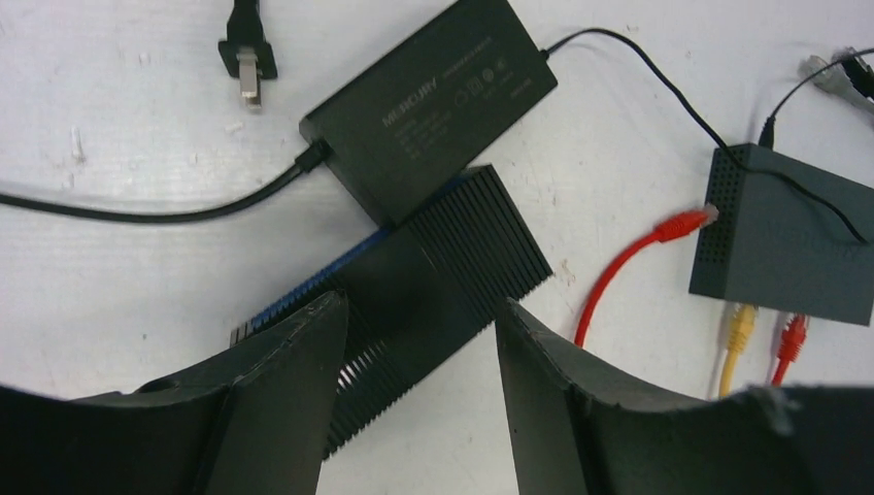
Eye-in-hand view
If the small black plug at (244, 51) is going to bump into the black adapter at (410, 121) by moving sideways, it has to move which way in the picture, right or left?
right
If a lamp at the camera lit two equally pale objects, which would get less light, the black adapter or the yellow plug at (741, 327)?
the yellow plug
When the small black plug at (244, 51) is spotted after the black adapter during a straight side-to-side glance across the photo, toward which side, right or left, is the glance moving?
left
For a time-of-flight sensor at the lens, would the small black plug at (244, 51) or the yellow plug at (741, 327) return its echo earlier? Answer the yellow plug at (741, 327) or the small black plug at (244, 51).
the small black plug
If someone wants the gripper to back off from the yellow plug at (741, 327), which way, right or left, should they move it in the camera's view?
left
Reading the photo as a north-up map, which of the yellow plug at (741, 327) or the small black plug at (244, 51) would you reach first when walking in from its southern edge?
the yellow plug
